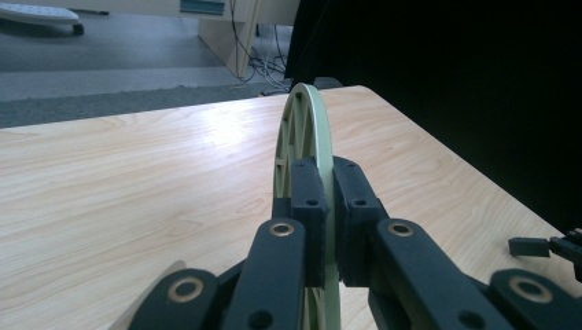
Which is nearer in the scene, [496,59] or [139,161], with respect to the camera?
[139,161]

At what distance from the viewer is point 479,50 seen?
87.4 cm

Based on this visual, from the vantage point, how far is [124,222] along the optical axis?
267mm

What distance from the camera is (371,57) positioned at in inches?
50.33

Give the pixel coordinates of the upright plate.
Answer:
(306, 138)

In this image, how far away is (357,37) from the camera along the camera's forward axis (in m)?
1.36

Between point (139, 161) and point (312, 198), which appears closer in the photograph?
point (312, 198)

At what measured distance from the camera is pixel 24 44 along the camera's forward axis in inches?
52.38

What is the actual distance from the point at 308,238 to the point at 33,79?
156.2 centimetres

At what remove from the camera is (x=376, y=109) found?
597mm

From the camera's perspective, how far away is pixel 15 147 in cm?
28.9

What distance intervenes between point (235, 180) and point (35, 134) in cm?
21.2

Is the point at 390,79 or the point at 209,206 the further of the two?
the point at 390,79

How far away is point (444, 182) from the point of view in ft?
1.56

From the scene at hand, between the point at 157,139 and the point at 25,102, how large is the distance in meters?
1.11

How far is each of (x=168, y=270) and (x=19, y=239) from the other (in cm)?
11.4

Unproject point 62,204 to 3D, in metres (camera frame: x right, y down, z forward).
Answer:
(-0.203, 0.034, 0.262)

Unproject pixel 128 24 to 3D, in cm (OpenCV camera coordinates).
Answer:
(-97.9, -84.7, 177.5)
